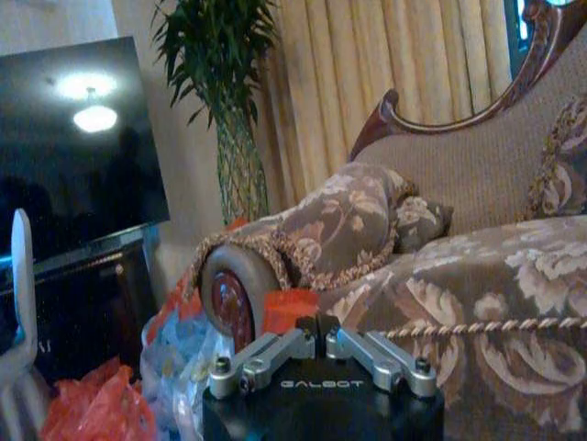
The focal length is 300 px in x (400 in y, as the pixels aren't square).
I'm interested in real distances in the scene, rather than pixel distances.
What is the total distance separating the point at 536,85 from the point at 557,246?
33.20 inches

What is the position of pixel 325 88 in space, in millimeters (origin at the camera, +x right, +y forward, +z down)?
(218, 2239, -780)

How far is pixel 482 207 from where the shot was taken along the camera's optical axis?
114.6 centimetres

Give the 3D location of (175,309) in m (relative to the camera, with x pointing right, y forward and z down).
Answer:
(-0.595, 1.465, 0.304)

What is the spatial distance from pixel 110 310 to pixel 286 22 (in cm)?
196.6

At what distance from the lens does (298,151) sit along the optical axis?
2507 mm

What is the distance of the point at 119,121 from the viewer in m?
1.98

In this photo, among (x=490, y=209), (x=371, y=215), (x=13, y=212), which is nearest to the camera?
(x=371, y=215)

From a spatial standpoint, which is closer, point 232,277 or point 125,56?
point 232,277

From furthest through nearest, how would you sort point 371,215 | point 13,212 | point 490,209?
point 13,212 > point 490,209 > point 371,215

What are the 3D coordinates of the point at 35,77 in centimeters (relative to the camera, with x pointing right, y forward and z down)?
(-160.3, 181.7, -68.8)

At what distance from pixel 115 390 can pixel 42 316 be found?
1.08 metres

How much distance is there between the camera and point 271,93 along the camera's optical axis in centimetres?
250.0

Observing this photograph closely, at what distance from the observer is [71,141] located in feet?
6.19

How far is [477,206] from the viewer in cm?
115.7

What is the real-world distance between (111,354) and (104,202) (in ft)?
2.42

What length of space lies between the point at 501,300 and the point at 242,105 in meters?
1.68

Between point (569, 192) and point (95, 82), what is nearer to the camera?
point (569, 192)

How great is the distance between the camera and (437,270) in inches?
25.20

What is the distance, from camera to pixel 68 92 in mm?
1878

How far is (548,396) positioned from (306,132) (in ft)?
7.05

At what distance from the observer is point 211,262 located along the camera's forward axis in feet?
3.04
